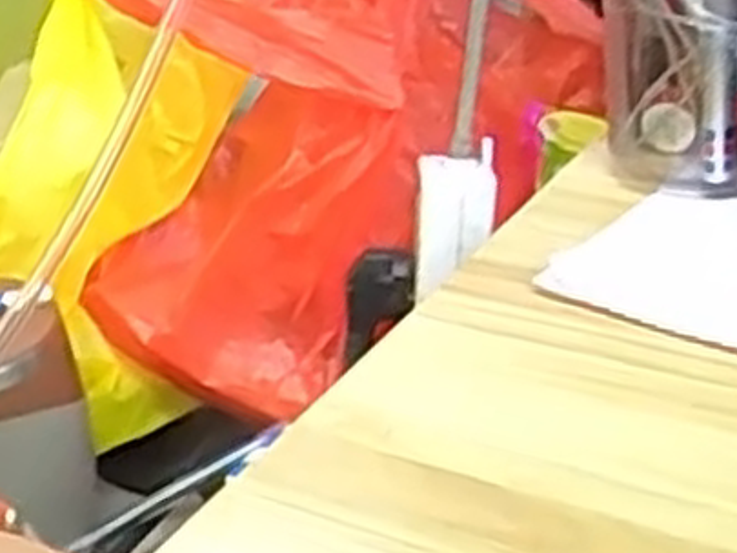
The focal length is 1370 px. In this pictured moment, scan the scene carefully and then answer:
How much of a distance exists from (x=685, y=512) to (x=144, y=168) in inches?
13.92

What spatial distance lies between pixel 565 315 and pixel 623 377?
4.3 cm

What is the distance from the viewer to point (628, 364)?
48.6 cm

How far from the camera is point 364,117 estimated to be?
62.8 centimetres

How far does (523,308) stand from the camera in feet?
1.71

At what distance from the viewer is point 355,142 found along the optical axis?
636 millimetres

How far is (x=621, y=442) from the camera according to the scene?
17.40 inches

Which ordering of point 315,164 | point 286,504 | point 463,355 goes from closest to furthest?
point 286,504, point 463,355, point 315,164

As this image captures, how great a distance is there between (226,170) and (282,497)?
0.38 meters

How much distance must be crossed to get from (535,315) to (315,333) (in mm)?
182

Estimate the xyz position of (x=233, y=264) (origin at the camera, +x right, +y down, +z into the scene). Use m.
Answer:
(-0.066, -0.006, 0.679)

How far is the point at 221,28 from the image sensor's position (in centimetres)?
62.5

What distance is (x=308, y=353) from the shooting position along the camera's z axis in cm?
68.1

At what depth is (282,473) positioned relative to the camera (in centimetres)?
43.7

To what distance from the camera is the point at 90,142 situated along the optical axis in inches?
25.86

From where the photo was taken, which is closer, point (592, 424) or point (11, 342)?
point (592, 424)

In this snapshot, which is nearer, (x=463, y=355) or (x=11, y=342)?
(x=463, y=355)

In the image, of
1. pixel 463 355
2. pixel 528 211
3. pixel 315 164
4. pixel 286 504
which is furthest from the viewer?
pixel 315 164

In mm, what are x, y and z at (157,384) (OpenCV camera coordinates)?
(-107, 55, 698)

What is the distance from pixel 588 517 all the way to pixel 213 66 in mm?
338

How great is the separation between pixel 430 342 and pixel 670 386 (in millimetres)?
90

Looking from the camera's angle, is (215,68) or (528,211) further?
(215,68)

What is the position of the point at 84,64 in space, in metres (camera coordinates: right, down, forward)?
(-0.136, -0.101, 0.661)
